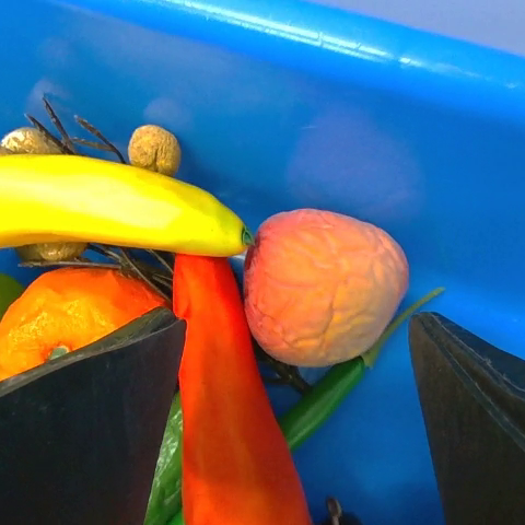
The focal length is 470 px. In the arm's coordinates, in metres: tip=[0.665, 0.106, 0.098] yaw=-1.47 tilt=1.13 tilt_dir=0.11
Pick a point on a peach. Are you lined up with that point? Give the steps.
Peach: at (324, 288)
Where the gripper would land if lowered straight down: (295, 324)
Offset right in the image ≈ 0.009 m
Offset up in the image ≈ 0.012 m
Image right, in the arm's axes = (cos(yaw), sin(yaw)) = (cos(-1.47), sin(-1.47)) = (0.101, -0.995)
Image up, in the arm's axes = (-sin(yaw), cos(yaw)) = (0.995, 0.101)
Move = offset right × image right + offset up × image up = 0.009 × (0.101, -0.995) + 0.012 × (0.995, 0.101) = (0.013, -0.008) m
New position = tip + move = (0.665, 0.106) + (0.013, -0.008) = (0.678, 0.098) m
Length of the move = √(0.013² + (-0.008)²) = 0.015 m
Lined up (within 0.02 m)? 0.015 < 0.02, so yes
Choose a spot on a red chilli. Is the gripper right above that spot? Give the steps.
Red chilli: at (225, 438)
Where the gripper would land if lowered straight down: (295, 324)
Offset right in the image ≈ -0.024 m
Offset up in the image ≈ -0.038 m
Image right, in the arm's axes = (cos(yaw), sin(yaw)) = (cos(-1.47), sin(-1.47)) = (0.101, -0.995)
Image up, in the arm's axes = (-sin(yaw), cos(yaw)) = (0.995, 0.101)
Move = offset right × image right + offset up × image up = -0.024 × (0.101, -0.995) + (-0.038) × (0.995, 0.101) = (-0.040, 0.020) m
New position = tip + move = (0.665, 0.106) + (-0.040, 0.020) = (0.625, 0.126) m
Length of the move = √((-0.040)² + 0.020²) = 0.045 m
Lined up (within 0.02 m)? 0.045 ≥ 0.02, so no
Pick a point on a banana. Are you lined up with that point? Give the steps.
Banana: at (28, 208)
Where the gripper would land if lowered straight down: (295, 324)
Offset right in the image ≈ -0.092 m
Offset up in the image ≈ 0.037 m
Image right, in the arm's axes = (cos(yaw), sin(yaw)) = (cos(-1.47), sin(-1.47)) = (0.101, -0.995)
Image up, in the arm's axes = (-sin(yaw), cos(yaw)) = (0.995, 0.101)
Move = offset right × image right + offset up × image up = -0.092 × (0.101, -0.995) + 0.037 × (0.995, 0.101) = (0.028, 0.095) m
New position = tip + move = (0.665, 0.106) + (0.028, 0.095) = (0.693, 0.201) m
Length of the move = √(0.028² + 0.095²) = 0.099 m
Lined up (within 0.02 m)? 0.099 ≥ 0.02, so no
